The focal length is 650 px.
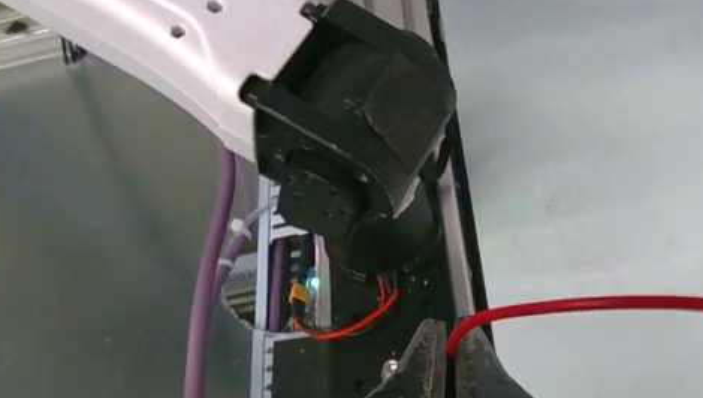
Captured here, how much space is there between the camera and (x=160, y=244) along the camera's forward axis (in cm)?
44.1

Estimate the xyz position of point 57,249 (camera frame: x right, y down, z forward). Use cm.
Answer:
(-19.5, 3.5, 46.6)

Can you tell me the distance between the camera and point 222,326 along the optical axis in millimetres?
389

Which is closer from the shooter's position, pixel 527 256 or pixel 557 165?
pixel 527 256

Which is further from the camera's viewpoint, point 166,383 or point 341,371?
point 166,383

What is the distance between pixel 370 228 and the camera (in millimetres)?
322

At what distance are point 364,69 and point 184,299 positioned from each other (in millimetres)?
206

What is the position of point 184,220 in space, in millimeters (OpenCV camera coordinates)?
(-108, 16, 447)

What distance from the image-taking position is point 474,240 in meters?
0.377

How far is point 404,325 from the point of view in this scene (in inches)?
13.65

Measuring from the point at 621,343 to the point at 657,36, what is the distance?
0.228 m

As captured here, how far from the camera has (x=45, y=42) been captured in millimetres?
613

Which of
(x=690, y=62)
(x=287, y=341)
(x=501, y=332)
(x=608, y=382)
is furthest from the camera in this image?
(x=690, y=62)

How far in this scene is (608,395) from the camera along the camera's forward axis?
29.8 cm

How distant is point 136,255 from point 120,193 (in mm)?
58

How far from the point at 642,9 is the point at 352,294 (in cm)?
28.8

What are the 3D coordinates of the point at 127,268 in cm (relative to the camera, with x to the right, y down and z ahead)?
(-14.1, 4.6, 43.8)

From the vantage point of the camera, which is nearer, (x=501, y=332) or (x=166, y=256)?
(x=501, y=332)

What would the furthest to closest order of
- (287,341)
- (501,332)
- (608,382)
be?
(287,341) → (501,332) → (608,382)

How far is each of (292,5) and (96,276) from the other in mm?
245

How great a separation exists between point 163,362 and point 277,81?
7.82 inches

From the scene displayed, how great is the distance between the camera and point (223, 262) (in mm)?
408

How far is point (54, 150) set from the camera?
1.728ft
